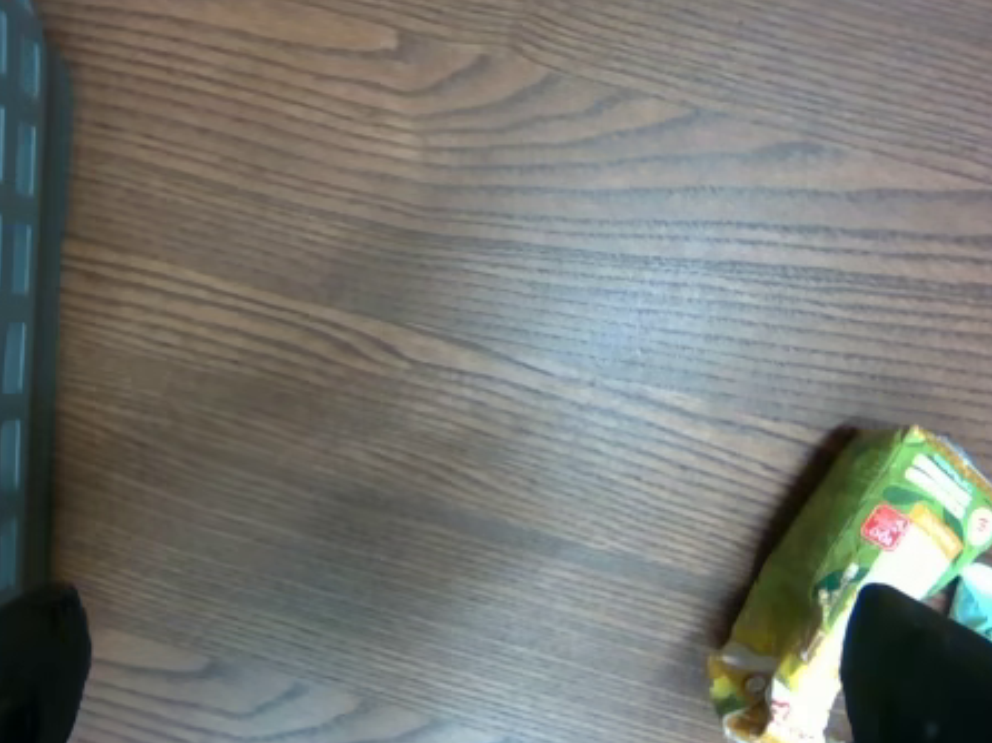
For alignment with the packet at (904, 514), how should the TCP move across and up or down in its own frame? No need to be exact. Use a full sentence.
To line the gripper up with the packet at (904, 514) in its own frame, it should move 17 centimetres to the right and 9 centimetres down.
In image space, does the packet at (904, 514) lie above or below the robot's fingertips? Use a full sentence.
In the photo, the packet at (904, 514) is above the robot's fingertips.
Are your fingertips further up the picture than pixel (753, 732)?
Yes.
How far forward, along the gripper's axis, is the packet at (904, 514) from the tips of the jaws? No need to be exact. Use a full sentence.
The gripper's remaining advance to be level with the packet at (904, 514) is 14 centimetres.
